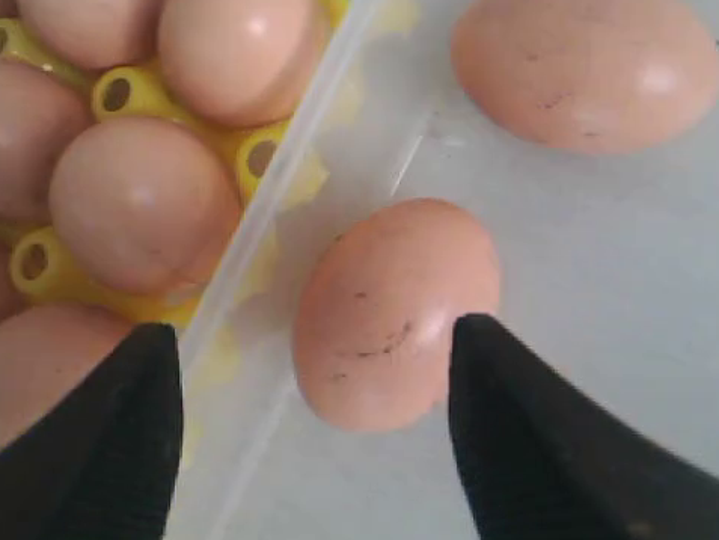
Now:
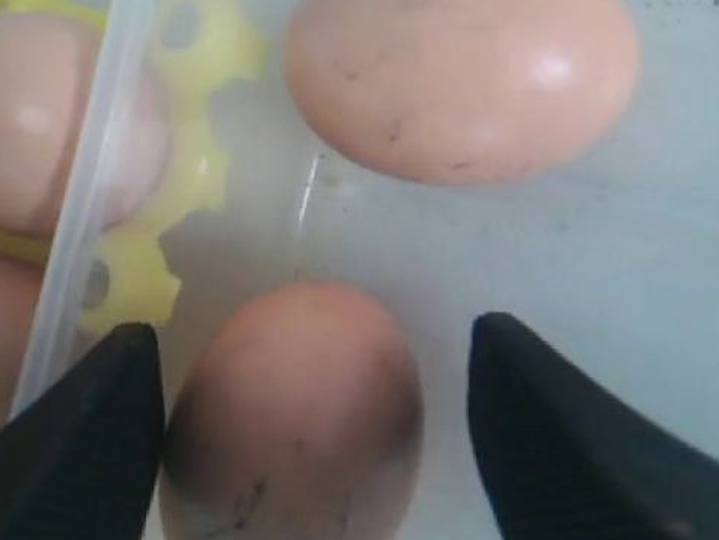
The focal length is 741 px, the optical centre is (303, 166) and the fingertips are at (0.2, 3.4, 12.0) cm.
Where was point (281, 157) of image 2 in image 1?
[402, 106]
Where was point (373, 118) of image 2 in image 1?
[536, 89]
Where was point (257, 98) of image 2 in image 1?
[400, 55]
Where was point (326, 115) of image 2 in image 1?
[490, 81]
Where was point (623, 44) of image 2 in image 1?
[713, 72]
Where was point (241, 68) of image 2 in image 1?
[402, 30]
